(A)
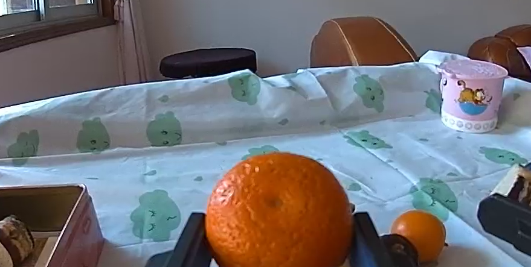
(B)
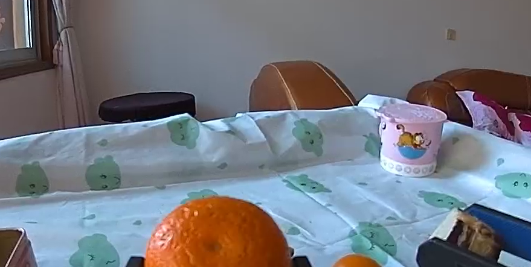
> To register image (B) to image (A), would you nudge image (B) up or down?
up
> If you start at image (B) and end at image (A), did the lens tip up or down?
down
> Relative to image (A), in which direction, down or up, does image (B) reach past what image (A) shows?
up
